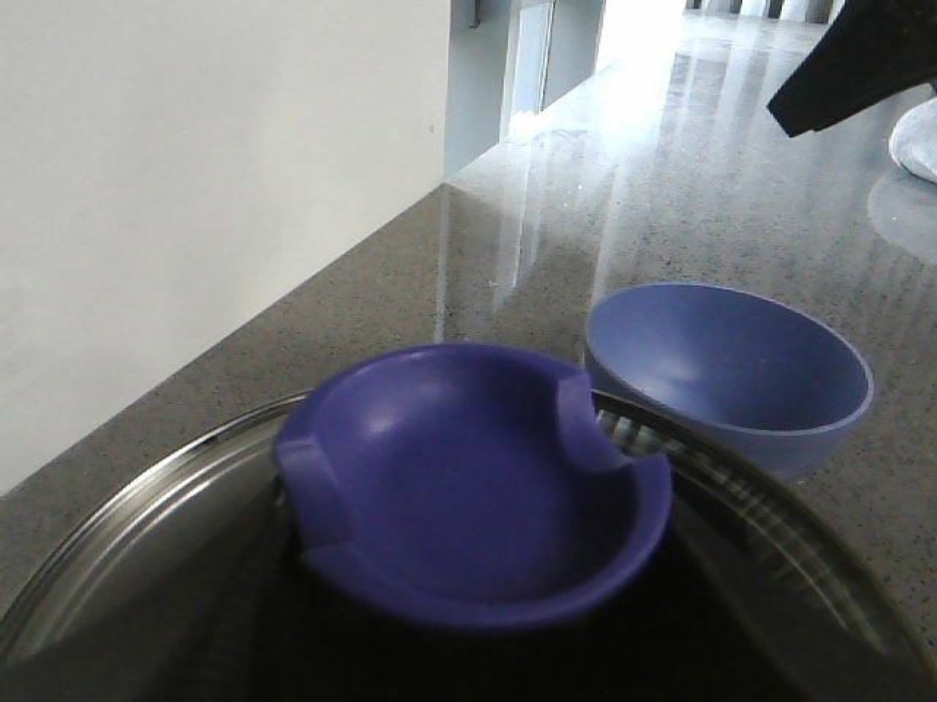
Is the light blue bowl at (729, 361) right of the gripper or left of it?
right

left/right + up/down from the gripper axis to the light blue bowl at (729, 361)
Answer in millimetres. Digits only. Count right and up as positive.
169, -112

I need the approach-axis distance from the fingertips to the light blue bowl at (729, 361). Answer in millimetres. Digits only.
320

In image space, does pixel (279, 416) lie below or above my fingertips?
above

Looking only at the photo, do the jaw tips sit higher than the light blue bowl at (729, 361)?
no

